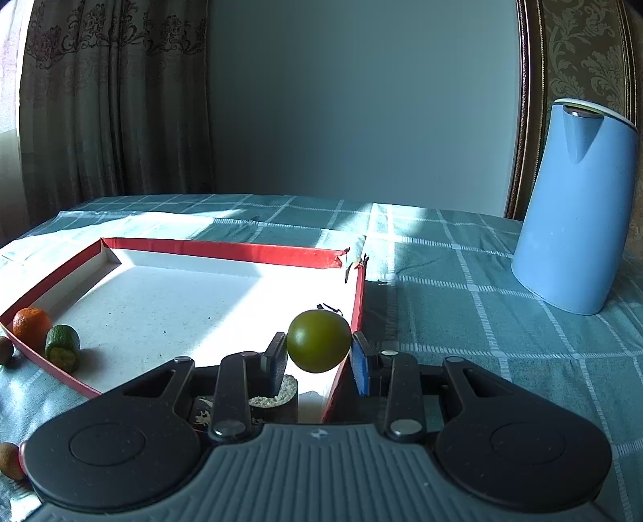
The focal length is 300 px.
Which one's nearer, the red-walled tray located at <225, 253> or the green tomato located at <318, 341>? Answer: The green tomato
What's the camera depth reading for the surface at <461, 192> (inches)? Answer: Approximately 35.1 inches
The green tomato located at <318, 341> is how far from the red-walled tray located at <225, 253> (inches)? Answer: Approximately 7.9 inches
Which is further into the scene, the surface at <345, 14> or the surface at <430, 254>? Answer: The surface at <345, 14>
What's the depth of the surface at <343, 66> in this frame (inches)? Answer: Approximately 34.9 inches
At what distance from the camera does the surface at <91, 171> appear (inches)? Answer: Approximately 29.5 inches
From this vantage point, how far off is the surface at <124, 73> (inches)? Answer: Approximately 28.9 inches
